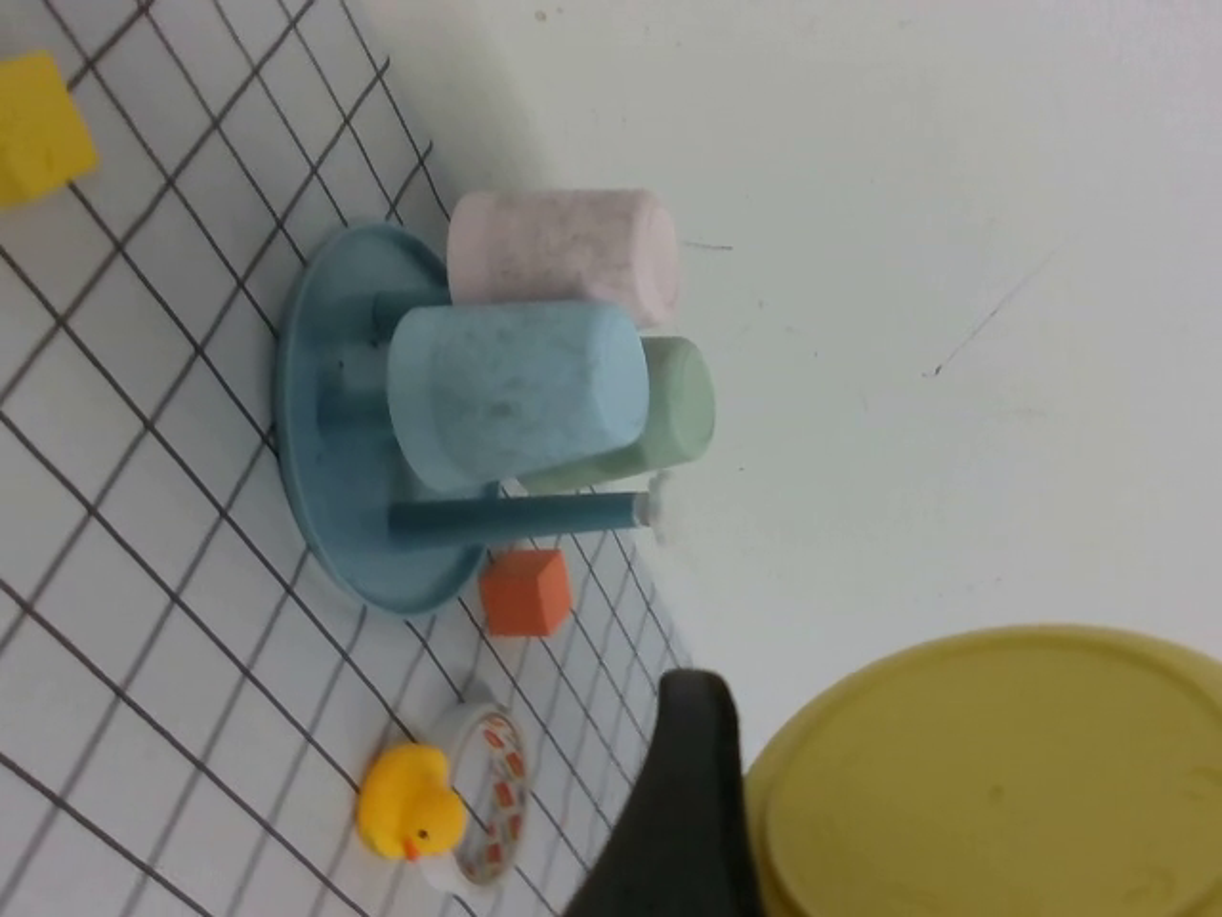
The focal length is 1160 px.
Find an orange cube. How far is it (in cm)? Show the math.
Pixel: (524, 587)
Edge pixels: (482, 595), (570, 591)
Span in pixels = √((570 - 482)² + (595 - 591)²) = 88 px
True span ≈ 4.7 cm
Distance = focal length · true span / span in pixels = 1160 · 4.7 / 88 = 62.0 cm
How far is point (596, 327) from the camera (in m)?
0.411
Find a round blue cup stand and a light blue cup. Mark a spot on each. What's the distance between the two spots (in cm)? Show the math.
Round blue cup stand: pixel (346, 472), depth ≈ 47.8 cm
Light blue cup: pixel (506, 390), depth ≈ 41.0 cm
Gap across the image ≈ 7.8 cm
Depth gap = 47.8 - 41.0 = 6.8 cm
Total distance = √(gap across the image² + depth gap²) = √(7.8² + 6.8²) = 10.3 cm
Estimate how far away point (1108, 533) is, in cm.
70.2
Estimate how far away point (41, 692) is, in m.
0.335
